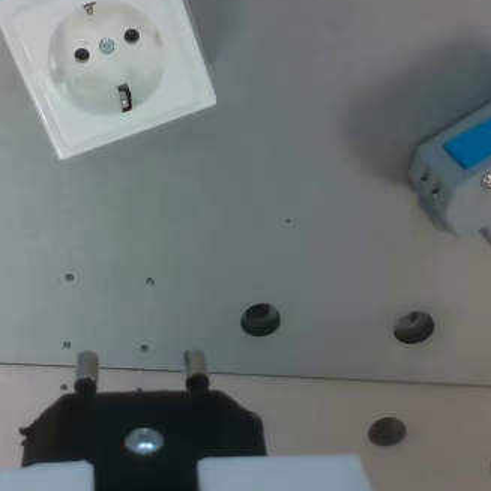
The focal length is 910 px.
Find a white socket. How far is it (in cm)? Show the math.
Location: (95, 20)
Endpoints: (20, 68), (187, 8)
Apparent span = sqrt((187 - 20)^2 + (68 - 8)^2) = 177 px
Real span: about 6.0 cm
Depth = focal length * real span / apparent span = 910 * 6.0 / 177 = 30.8 cm
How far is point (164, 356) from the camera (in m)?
0.427
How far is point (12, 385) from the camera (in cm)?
43.4
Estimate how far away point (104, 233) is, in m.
0.397
